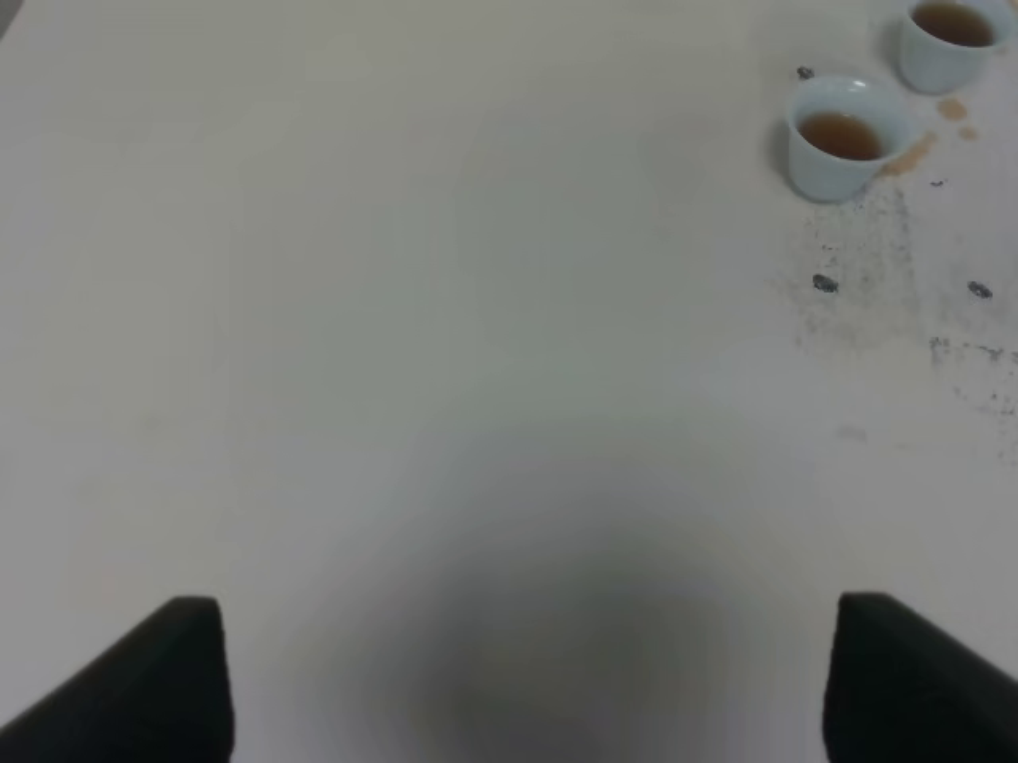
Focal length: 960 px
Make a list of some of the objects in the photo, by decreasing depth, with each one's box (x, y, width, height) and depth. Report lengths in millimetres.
1. white cup: [899, 0, 116, 94]; 498 mm
2. white cup: [787, 76, 128, 126]; 450 mm

